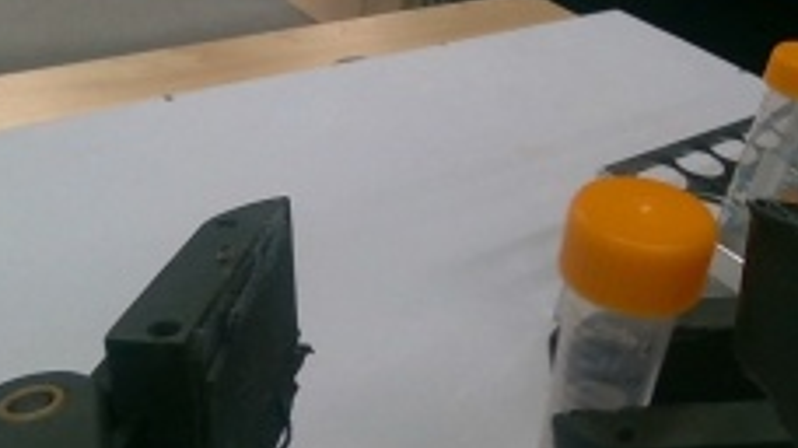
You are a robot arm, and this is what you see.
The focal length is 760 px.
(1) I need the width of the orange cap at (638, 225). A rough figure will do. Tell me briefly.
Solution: The physical width of the orange cap at (638, 225) comes out to 2 centimetres.
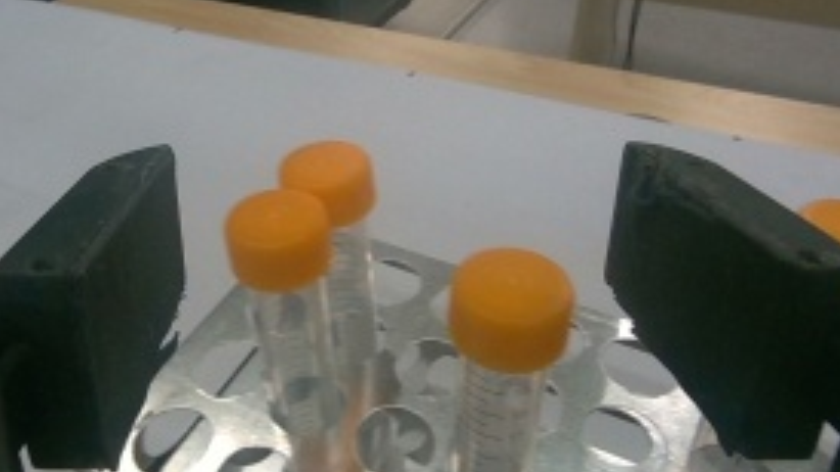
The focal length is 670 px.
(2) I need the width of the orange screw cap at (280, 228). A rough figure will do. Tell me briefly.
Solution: The physical width of the orange screw cap at (280, 228) comes out to 2 centimetres.
